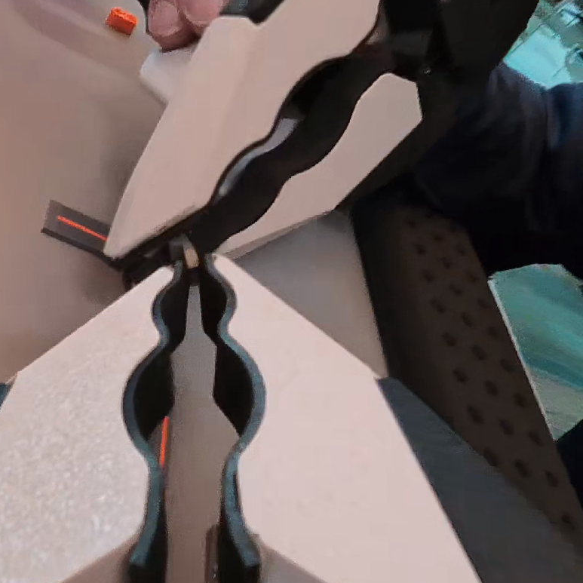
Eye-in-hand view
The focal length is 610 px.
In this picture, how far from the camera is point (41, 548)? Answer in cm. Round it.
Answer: 6 centimetres.
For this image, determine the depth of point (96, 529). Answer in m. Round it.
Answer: About 0.07 metres from the camera.
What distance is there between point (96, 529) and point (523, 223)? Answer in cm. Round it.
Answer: Best guess: 42 centimetres.
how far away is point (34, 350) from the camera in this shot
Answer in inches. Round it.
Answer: Estimated at 7 inches.
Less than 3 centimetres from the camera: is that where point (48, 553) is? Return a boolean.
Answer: false
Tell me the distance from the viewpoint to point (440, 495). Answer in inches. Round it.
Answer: Roughly 3 inches from the viewpoint.
